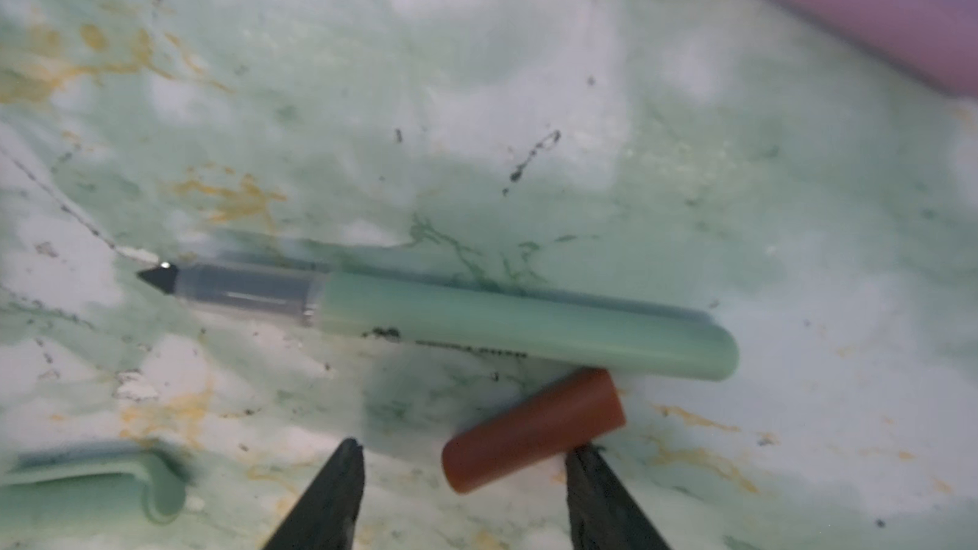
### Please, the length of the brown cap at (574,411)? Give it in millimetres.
Around 42 millimetres long.

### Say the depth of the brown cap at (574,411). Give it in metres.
I'd say 0.085 metres.

